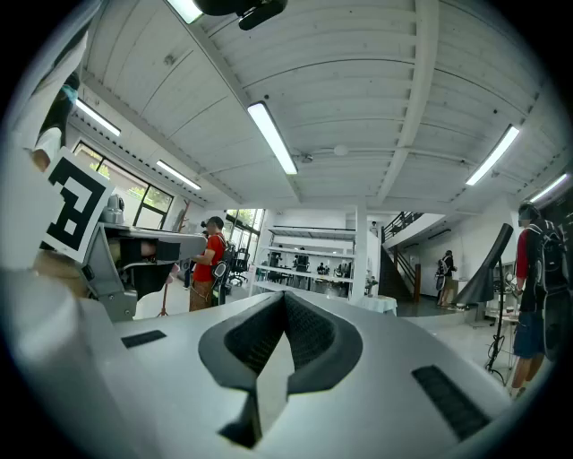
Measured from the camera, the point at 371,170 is 7.1 feet away.
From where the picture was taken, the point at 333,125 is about 5.0 feet away.
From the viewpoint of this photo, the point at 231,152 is 7.6 feet away.
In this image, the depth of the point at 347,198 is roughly 10.3 feet.
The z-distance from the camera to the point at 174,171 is 8.3 feet.
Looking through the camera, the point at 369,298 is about 7.0 feet away.
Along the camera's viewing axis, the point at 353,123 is 4.6 feet out.
